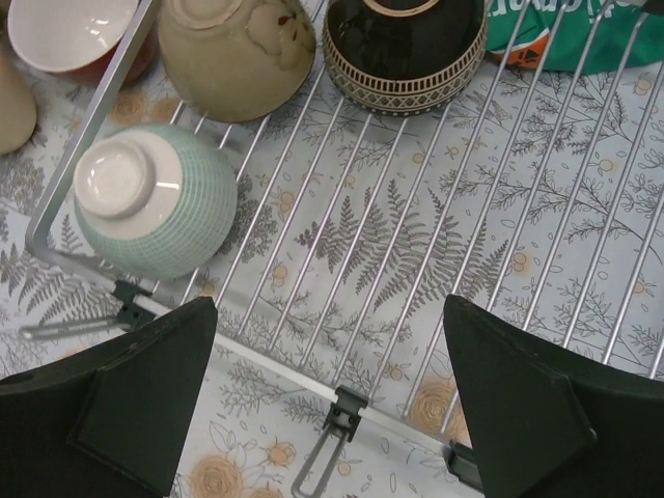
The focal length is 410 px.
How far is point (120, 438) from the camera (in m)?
0.084
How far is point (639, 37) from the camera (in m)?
0.284
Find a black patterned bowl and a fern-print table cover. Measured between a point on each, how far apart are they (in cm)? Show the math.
Black patterned bowl: at (399, 56), depth ≈ 23.7 cm
Fern-print table cover: at (256, 424), depth ≈ 30.1 cm
Offset in the image plane ≈ 26.1 cm
Depth offset = 30.1 − 23.7 = 6.4 cm
Straight-line distance = √(offset in the image plane² + depth offset²) = √(26.1² + 6.4²) = 26.9 cm
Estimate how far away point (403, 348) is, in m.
0.294
